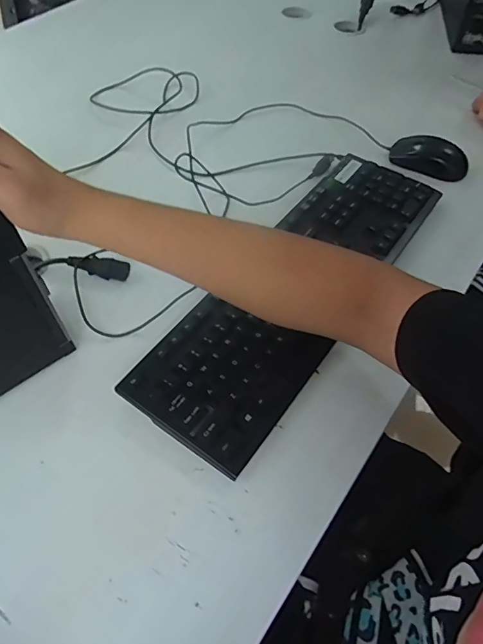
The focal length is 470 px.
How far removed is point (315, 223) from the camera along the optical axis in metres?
0.551

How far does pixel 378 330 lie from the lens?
1.211 feet

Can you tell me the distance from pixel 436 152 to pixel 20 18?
151.7 cm

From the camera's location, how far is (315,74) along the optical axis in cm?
101.0

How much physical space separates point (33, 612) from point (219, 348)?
250 mm

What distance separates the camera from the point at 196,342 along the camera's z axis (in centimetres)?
44.7

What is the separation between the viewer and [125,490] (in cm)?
39.3

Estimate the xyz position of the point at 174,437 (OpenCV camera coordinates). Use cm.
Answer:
(-5.9, 10.2, 41.3)

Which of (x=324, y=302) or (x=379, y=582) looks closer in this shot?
(x=324, y=302)

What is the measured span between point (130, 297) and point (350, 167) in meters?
0.336

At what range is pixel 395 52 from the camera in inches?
35.71

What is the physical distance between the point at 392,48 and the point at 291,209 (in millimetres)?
572

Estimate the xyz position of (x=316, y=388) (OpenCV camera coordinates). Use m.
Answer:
(0.071, 0.063, 0.443)

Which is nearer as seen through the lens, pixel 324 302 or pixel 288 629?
pixel 324 302

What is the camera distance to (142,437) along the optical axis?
0.417 meters

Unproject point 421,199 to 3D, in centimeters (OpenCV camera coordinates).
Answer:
(22.6, -15.3, 58.6)

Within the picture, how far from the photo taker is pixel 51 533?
0.374 m

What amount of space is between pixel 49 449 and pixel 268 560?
21.0 cm

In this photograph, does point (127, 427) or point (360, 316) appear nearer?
point (360, 316)

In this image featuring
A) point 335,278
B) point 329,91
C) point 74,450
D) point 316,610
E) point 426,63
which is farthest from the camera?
point 329,91

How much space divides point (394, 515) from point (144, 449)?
0.242 metres

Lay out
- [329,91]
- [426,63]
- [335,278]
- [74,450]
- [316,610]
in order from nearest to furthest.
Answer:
[335,278] < [74,450] < [316,610] < [426,63] < [329,91]

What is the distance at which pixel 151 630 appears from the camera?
32.9 centimetres
